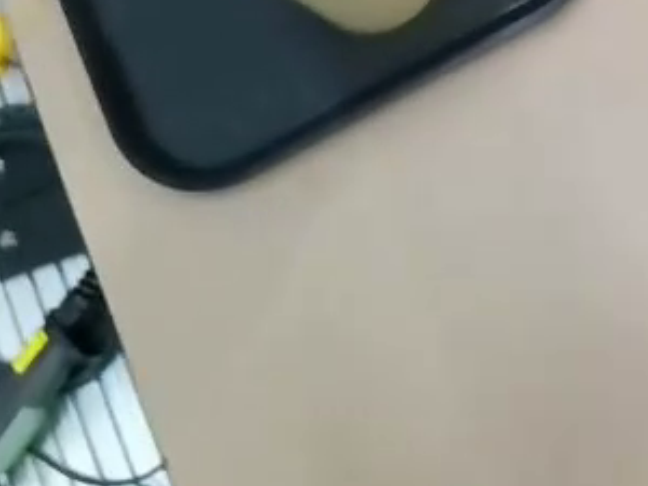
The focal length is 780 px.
Prompt: Pixel (x=562, y=361) from pixel (x=5, y=44), distance?
A) 50.9 cm
B) 120.2 cm
C) 78.2 cm
Response: A

Prompt: Is it the case that pixel (x=210, y=22) is closer to the camera than pixel (x=7, y=173)?
A) No
B) Yes
Response: B

Prompt: Guess how far pixel (x=294, y=156) is from the lens.
A) 23.1 cm
B) 37.2 cm
Response: B

Prompt: Is pixel (x=562, y=361) less than 60 cm from the camera?
A) No
B) Yes
Response: B

Prompt: Is pixel (x=5, y=44) nearer to the point the photo was taken from than pixel (x=182, y=387)?
A) Yes
B) No
Response: B

